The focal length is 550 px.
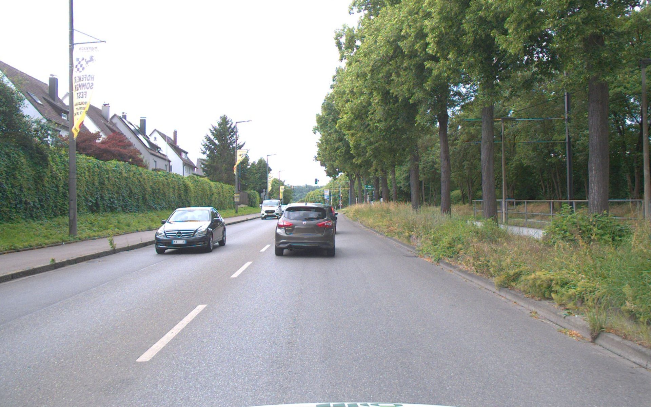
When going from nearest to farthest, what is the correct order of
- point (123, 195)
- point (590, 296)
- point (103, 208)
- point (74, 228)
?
point (590, 296), point (74, 228), point (103, 208), point (123, 195)

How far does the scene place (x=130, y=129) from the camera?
76759mm

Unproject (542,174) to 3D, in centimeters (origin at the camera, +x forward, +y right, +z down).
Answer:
(4604, 1779, -208)

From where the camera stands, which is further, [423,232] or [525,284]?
[423,232]

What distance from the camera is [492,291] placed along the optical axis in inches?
392

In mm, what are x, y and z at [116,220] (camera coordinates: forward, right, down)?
(29005, -11380, 1017)

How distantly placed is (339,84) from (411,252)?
18820mm

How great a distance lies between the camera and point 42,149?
75.1ft

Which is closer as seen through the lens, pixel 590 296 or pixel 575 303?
pixel 590 296

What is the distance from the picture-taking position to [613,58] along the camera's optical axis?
386 inches

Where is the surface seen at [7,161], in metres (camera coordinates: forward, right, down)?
(20.17, -11.92, -1.36)

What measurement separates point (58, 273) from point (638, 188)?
3319 centimetres

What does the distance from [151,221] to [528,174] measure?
37429mm

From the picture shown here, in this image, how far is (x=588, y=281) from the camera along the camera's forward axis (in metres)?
7.47

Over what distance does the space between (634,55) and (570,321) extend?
5.49 m

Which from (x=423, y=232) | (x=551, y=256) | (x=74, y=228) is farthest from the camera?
(x=74, y=228)

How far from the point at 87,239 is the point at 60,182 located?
144 inches

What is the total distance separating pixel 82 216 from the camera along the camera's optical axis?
86.5 ft

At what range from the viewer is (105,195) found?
97.9 ft

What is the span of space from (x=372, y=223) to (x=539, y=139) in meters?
16.6

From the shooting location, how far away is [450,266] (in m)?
13.5

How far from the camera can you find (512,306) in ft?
27.7

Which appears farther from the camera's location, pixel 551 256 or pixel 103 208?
pixel 103 208
